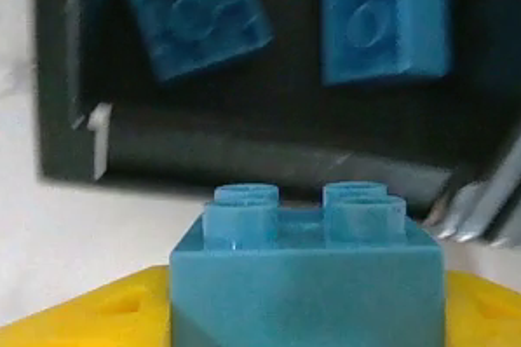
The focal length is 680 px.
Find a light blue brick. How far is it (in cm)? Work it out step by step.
Position in the image: (305, 321)
Endpoints: (171, 301), (445, 297)
Span in the image = √((445 − 171)² + (301 − 297)²) = 274 px
Real span ≈ 3.2 cm
Depth = focal length × real span / span in the image = 680 × 3.2 / 274 = 7.9 cm
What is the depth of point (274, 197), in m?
0.098
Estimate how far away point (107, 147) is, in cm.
16.8
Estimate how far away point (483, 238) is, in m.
0.194
